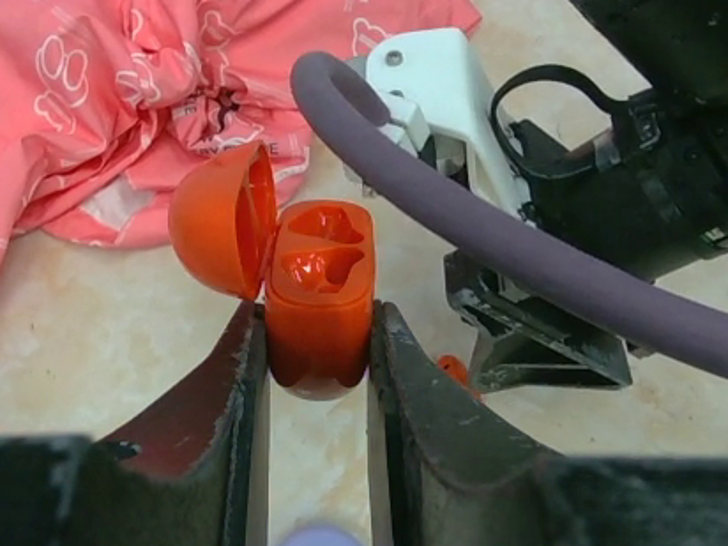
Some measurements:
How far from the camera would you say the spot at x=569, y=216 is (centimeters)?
24.9 centimeters
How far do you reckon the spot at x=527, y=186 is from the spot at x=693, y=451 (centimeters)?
19.3 centimeters
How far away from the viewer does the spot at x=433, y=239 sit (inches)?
16.6 inches
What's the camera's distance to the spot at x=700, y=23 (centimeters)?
17.5 centimeters
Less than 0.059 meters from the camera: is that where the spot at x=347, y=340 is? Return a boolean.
false
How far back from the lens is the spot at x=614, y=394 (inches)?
14.8 inches
